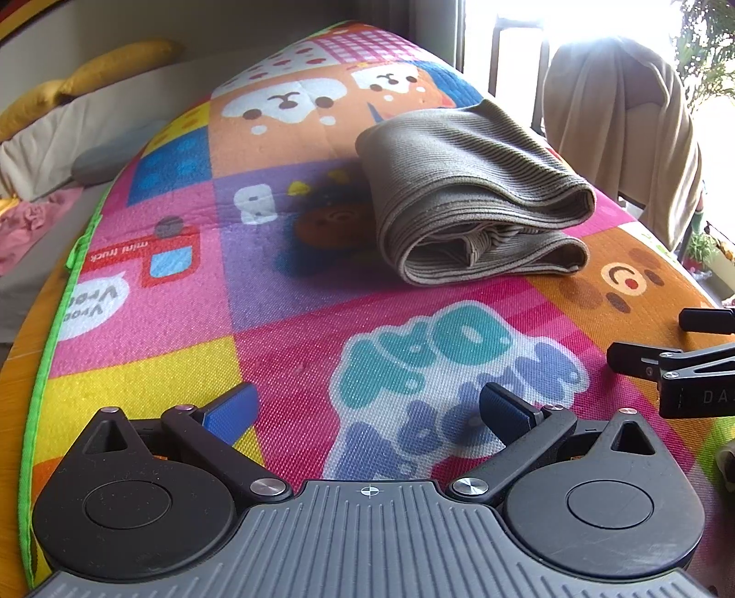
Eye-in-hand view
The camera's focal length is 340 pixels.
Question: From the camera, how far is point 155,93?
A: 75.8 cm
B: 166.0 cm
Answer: A

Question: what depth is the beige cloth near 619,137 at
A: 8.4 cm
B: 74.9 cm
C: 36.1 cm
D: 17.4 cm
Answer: B

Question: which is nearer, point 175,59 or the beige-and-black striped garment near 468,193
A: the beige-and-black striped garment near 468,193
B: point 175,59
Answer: A

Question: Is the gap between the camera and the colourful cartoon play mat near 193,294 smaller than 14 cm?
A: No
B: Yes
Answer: A

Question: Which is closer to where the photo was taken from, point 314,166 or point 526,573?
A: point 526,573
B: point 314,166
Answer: A

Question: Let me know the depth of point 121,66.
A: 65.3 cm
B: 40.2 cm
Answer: A

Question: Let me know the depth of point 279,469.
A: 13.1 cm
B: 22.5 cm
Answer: A

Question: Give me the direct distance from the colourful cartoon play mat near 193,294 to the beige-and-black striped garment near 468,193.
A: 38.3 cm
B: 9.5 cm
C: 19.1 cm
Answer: C

